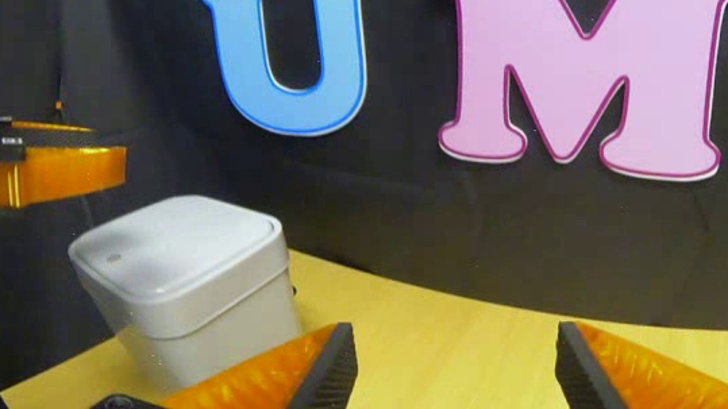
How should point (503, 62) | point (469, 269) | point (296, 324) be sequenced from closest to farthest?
point (503, 62) → point (296, 324) → point (469, 269)

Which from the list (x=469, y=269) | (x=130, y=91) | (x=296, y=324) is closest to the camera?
(x=296, y=324)

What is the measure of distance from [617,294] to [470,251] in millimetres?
240

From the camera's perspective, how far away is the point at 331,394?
12.2cm

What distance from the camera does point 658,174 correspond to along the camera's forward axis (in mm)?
417

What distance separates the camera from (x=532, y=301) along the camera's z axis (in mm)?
644

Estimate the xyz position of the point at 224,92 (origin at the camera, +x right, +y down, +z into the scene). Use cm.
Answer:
(-25.6, -21.7, 72.3)

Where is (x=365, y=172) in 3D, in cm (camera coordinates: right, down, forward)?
(0.2, -5.6, 66.0)

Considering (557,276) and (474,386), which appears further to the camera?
(557,276)

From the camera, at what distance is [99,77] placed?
31.02 inches

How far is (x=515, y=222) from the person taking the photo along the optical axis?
56.9 cm

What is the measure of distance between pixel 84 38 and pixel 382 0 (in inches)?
27.53

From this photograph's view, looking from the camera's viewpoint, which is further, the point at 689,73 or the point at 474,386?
the point at 474,386

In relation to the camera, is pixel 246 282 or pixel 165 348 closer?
pixel 165 348

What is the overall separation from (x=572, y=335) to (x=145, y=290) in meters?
0.336

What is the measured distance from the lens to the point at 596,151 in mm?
447

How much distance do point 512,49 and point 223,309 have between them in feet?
1.441

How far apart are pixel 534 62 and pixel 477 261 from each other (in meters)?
0.358

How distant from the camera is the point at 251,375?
11.8 centimetres

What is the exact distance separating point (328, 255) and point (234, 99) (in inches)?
14.83

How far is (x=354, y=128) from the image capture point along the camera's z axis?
0.622m

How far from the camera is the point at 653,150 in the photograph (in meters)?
0.405

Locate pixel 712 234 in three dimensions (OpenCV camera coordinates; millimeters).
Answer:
(432, 60, 415)
